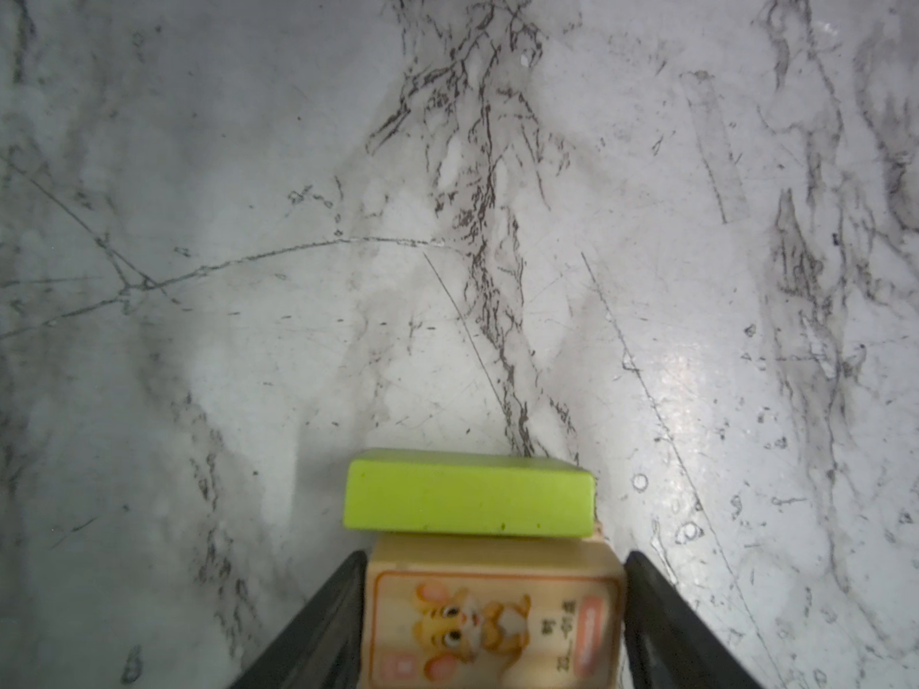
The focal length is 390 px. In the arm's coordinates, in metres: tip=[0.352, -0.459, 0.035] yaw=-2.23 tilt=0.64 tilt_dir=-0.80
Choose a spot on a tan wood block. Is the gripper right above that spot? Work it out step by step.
Tan wood block: pixel (494, 609)
Spot straight below the gripper: (491, 576)
Offset right in the image ≈ -0.001 m
Offset up in the image ≈ -0.002 m
Image right, in the arm's axes = (cos(yaw), sin(yaw)) = (cos(-2.23), sin(-2.23)) = (-0.612, -0.790)
Image up, in the arm's axes = (-sin(yaw), cos(yaw)) = (0.790, -0.612)
Move = offset right × image right + offset up × image up = -0.001 × (-0.612, -0.790) + (-0.002) × (0.790, -0.612) = (-0.001, 0.002) m
Target = tip + move = (0.352, -0.459) + (-0.001, 0.002) = (0.351, -0.457) m
Length of the move = √((-0.001)² + 0.002²) = 0.002 m
Lined up (within 0.02 m)? 0.002 < 0.02, so yes
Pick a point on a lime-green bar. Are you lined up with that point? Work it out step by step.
Lime-green bar: pixel (467, 495)
Spot straight below the gripper: (491, 576)
Offset right in the image ≈ -0.005 m
Offset up in the image ≈ 0.019 m
Image right, in the arm's axes = (cos(yaw), sin(yaw)) = (cos(-2.23), sin(-2.23)) = (-0.612, -0.790)
Image up, in the arm's axes = (-sin(yaw), cos(yaw)) = (0.790, -0.612)
Move = offset right × image right + offset up × image up = -0.005 × (-0.612, -0.790) + 0.019 × (0.790, -0.612) = (0.018, -0.008) m
Target = tip + move = (0.352, -0.459) + (0.018, -0.008) = (0.370, -0.467) m
Length of the move = √(0.018² + (-0.008)²) = 0.01970 m
Lined up (within 0.02 m)? 0.01970 < 0.02, so yes
